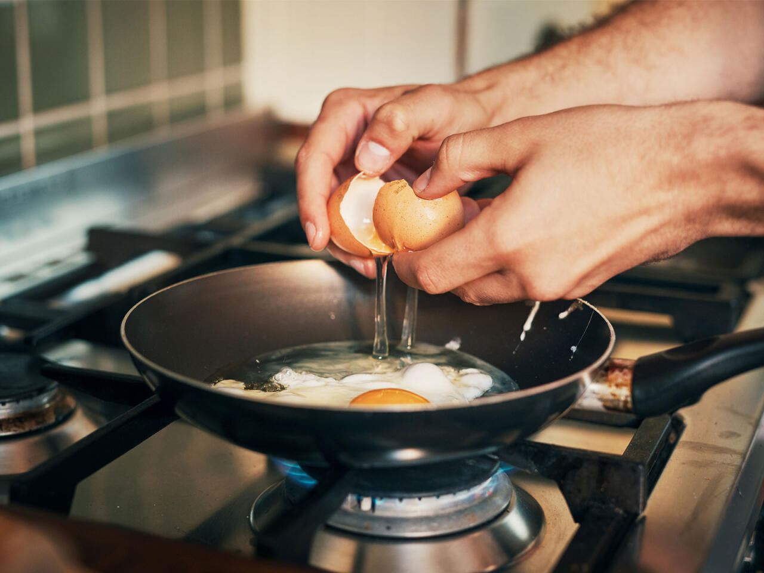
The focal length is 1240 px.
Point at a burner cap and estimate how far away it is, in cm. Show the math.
Position in the image: (420, 478)
Opposite edges: (305, 472), (495, 472)
Apparent size = 495 - 305 = 190 px
Physical size ≈ 9.1 cm
Depth = focal length × physical size / apparent size = 1240 × 9.1 / 190 = 59.4 cm
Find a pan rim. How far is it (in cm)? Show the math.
Position in the image: (367, 412)
Opposite edges: (123, 343), (589, 381)
Apparent size = √((589 - 123)² + (381 - 343)²) = 468 px
Physical size ≈ 20.5 cm
Depth = focal length × physical size / apparent size = 1240 × 20.5 / 468 = 54.3 cm
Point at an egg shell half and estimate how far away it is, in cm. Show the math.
Position in the image: (415, 217)
Opposite edges: (373, 214), (464, 220)
Apparent size = √((464 - 373)² + (220 - 214)²) = 91 px
Physical size ≈ 4.9 cm
Depth = focal length × physical size / apparent size = 1240 × 4.9 / 91 = 66.8 cm
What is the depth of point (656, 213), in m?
0.625
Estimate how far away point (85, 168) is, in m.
0.987
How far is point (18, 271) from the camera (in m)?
0.900
